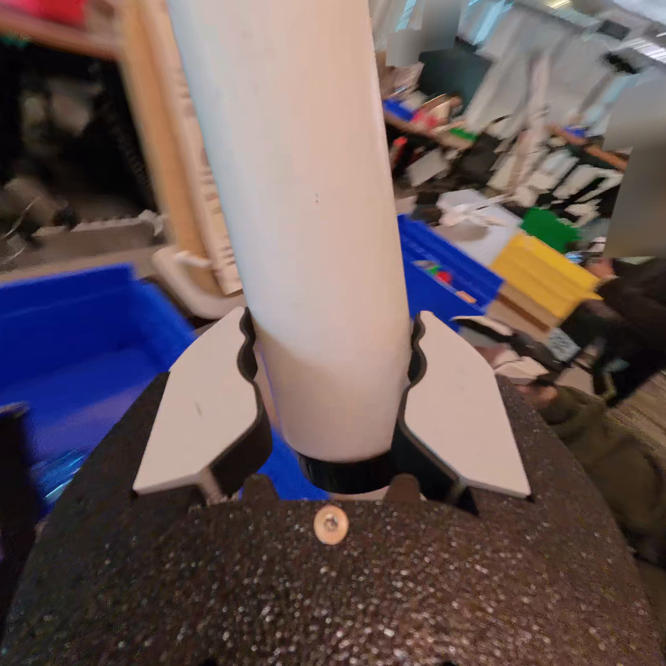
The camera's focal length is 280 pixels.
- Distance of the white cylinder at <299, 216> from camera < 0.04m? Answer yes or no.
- no
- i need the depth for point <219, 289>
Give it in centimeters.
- roughly 28.3cm
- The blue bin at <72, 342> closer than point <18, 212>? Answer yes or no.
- yes
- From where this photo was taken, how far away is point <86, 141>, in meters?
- roughly 1.527m
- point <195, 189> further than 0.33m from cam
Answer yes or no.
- no
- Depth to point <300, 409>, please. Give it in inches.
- roughly 4.7in
